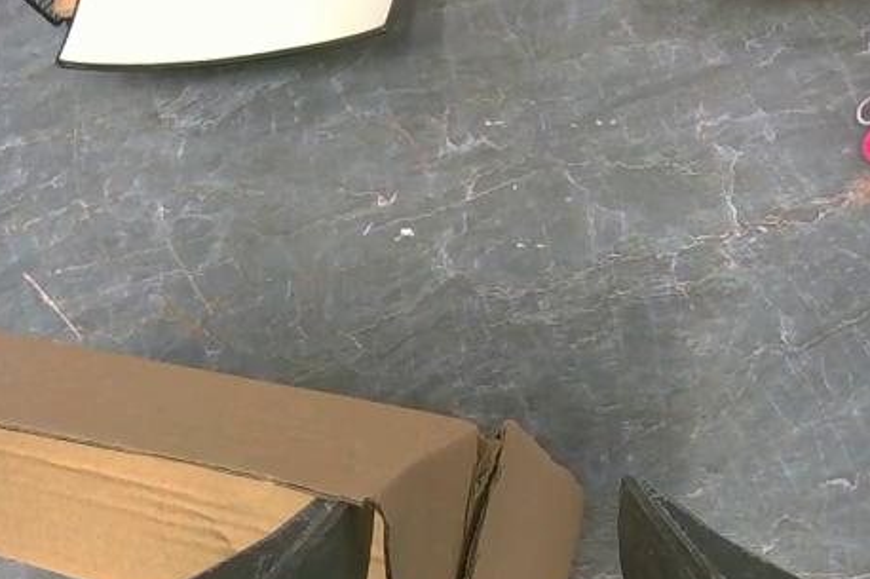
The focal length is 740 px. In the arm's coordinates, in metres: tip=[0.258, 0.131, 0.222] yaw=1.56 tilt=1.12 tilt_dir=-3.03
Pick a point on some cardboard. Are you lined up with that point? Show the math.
Cardboard: pixel (113, 471)
Going straight down, the gripper lands at: (610, 535)
Gap right in the picture ≈ -0.112 m
Gap up in the picture ≈ 0.012 m
Picture right, in the arm's axes = (cos(yaw), sin(yaw)) = (cos(1.56), sin(1.56)) = (0.011, 1.000)
Picture up, in the arm's axes = (-sin(yaw), cos(yaw)) = (-1.000, 0.011)
Move = gap right × picture right + gap up × picture up = -0.112 × (0.011, 1.000) + 0.012 × (-1.000, 0.011) = (-0.013, -0.112) m
New position = tip + move = (0.258, 0.131) + (-0.013, -0.112) = (0.245, 0.019) m
Length of the move = √((-0.013)² + (-0.112)²) = 0.113 m
Lined up (within 0.02 m)? 0.113 ≥ 0.02, so no
